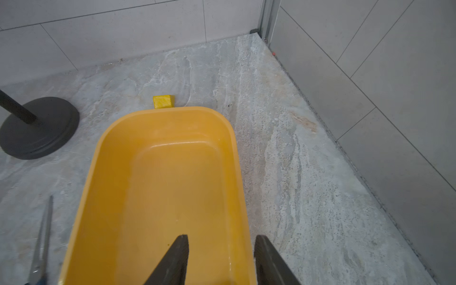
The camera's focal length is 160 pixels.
Question: So if I just push forward from here, do I pass within 5 cm of the small yellow block at <163, 101>? (Y/N)
Answer: N.

Question: how far forward along the gripper's pointing direction is the small yellow block at <163, 101> relative to the finger tips
Use a full sentence.
Answer: The along-axis distance from the fingertips to the small yellow block at <163, 101> works out to 21.7 cm.

